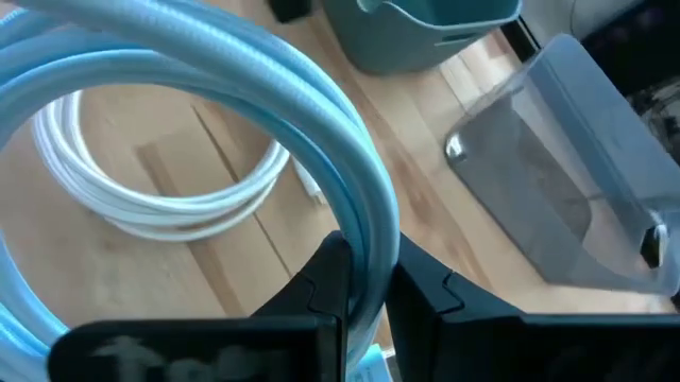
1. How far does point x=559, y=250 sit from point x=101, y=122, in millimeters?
348 mm
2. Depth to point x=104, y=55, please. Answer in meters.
0.071 m
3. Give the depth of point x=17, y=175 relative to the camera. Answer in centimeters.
18.2 cm
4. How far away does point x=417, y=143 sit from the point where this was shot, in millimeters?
302 mm
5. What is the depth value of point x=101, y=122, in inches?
8.1 in
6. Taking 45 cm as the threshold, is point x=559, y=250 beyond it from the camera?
No
